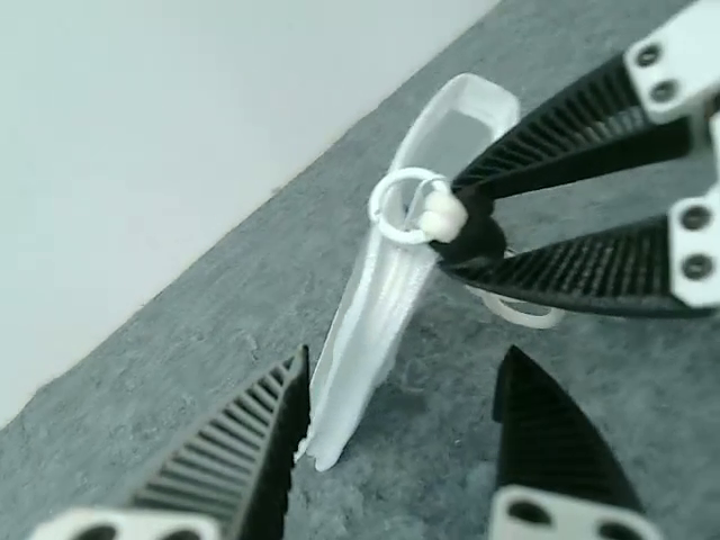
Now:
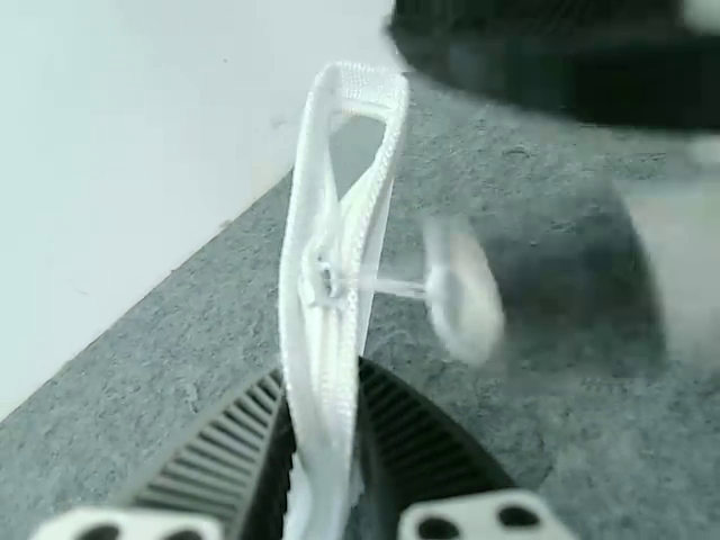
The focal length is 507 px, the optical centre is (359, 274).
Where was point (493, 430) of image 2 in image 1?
hidden
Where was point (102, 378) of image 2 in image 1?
[168, 326]
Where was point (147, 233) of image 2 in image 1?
[206, 195]
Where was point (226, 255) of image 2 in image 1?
[280, 219]
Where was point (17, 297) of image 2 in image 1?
[90, 250]
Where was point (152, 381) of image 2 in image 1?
[214, 331]
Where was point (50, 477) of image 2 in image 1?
[124, 410]
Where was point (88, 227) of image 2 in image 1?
[153, 188]
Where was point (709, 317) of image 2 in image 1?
out of view
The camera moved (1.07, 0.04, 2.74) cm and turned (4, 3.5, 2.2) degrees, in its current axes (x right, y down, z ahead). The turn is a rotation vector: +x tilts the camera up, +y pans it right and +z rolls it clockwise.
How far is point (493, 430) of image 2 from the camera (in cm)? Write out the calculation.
Match in image 1: hidden, so can't triangulate
Estimated depth ≈ 24.4 cm
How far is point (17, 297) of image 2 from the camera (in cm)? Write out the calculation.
Match in image 1: (90, 250)
Lens distortion: small
With the camera's turn undone = (90, 250) rotated by (-4, -3.5, -2.2) degrees = (49, 297)
Shift in x = 49 - 17 = 32 px
Pixels from centre = 49 - 359 = -310 px
Depth = (focal length * move right - pixels from centre * move ahead) / shift = (507 * 1.07 - (-310) * 2.74) / 32 = (542.49 - (-849.4)) / 32 = 1391.89 / 32 = 43.5 cm
